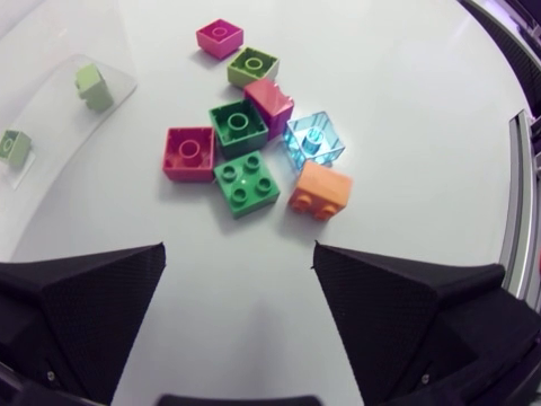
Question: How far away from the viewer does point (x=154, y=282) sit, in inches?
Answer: Somewhere near 4 in.

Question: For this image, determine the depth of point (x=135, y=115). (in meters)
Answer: 0.18 m or so.

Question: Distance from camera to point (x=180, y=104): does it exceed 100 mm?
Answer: Yep

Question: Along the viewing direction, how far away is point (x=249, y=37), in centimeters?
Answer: Depth: 22 cm.

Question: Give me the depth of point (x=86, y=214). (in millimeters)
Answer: Point (x=86, y=214) sits about 153 mm away.

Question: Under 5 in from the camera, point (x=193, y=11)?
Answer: Nope

